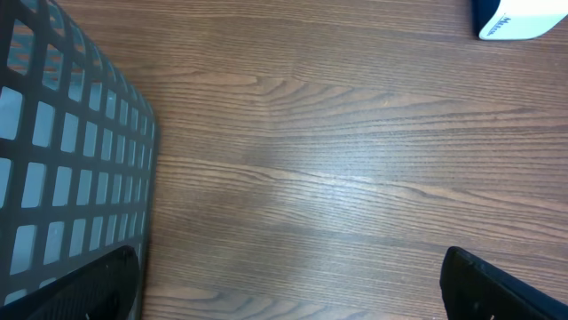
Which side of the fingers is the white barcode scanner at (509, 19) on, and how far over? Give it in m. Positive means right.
0.278
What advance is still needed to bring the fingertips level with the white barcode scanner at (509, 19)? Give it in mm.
324
